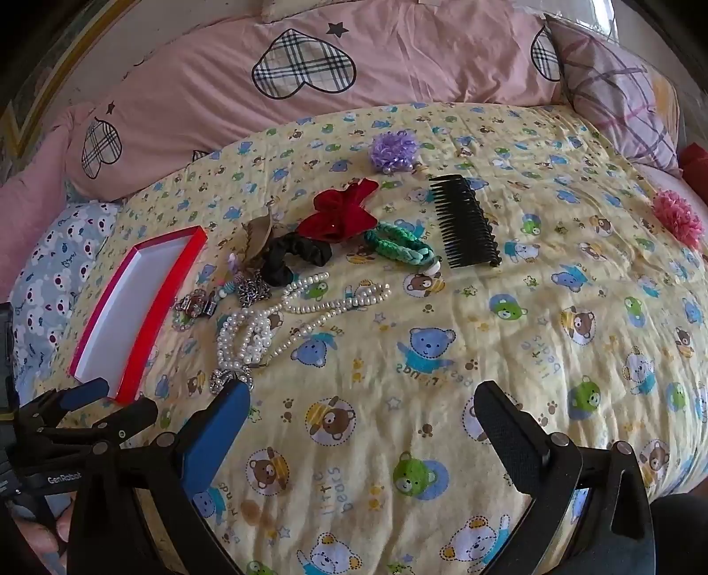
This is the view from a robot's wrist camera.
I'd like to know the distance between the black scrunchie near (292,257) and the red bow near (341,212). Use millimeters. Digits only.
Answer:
69
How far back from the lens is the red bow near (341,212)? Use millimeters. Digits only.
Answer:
268
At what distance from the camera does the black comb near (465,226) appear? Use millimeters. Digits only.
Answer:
236
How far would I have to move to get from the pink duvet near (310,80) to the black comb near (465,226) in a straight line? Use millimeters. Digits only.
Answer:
458
